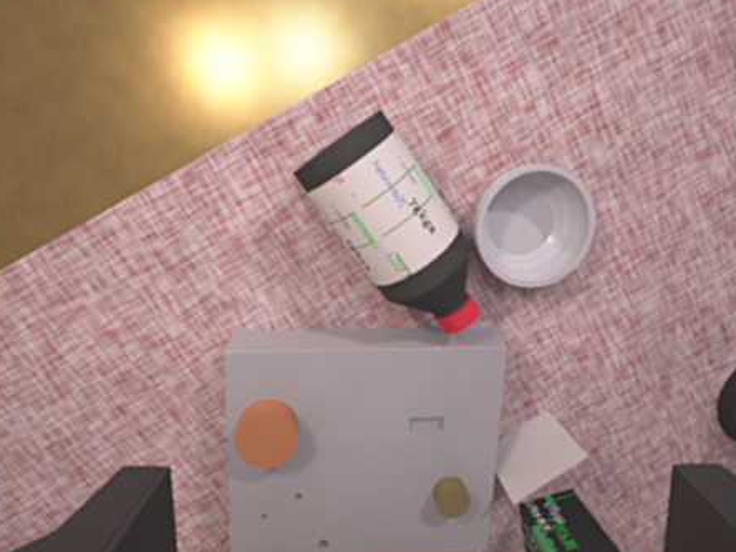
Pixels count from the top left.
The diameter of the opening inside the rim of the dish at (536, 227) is 7.9cm.
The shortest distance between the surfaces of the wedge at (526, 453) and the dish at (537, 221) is 12.1cm.
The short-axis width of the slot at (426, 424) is 1.1cm.
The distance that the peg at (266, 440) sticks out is 1.6cm.
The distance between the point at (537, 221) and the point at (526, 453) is 18.1cm.
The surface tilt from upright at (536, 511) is 0 deg.
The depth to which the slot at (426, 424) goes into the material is 0.4cm.
